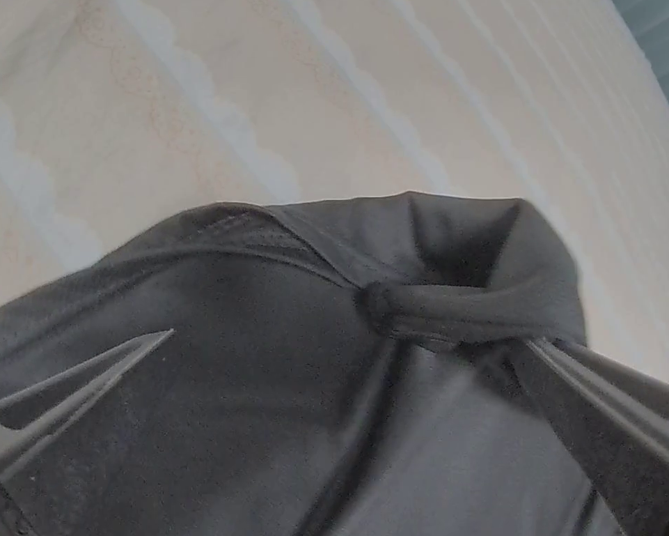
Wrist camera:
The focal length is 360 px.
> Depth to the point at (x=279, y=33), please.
14.8 cm
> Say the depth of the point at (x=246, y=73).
14.0 cm
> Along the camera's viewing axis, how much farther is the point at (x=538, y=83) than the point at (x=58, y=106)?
16.5 cm
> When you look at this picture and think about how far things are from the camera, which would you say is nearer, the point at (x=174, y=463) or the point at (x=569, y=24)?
the point at (x=174, y=463)
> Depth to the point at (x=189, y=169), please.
12.9 cm
